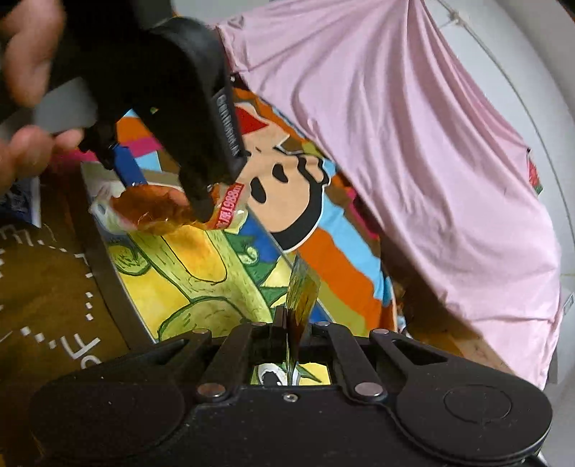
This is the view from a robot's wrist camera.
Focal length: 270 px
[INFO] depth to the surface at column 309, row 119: 24.7in
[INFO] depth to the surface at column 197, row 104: 3.3in
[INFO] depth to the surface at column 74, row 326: 4.4in
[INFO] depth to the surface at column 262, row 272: 13.6in
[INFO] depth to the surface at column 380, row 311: 19.9in
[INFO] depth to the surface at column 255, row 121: 18.5in
